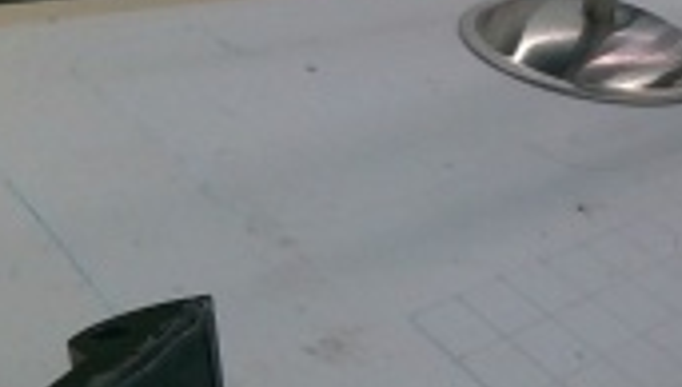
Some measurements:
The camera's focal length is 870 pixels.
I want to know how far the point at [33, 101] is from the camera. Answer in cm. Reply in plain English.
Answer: The range from the camera to the point at [33, 101] is 38.4 cm.
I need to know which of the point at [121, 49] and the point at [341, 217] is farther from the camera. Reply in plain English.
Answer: Between the point at [121, 49] and the point at [341, 217], the one lying at greater depth is the point at [121, 49].
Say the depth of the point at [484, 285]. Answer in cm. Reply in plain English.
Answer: The depth at the point at [484, 285] is 29.0 cm.
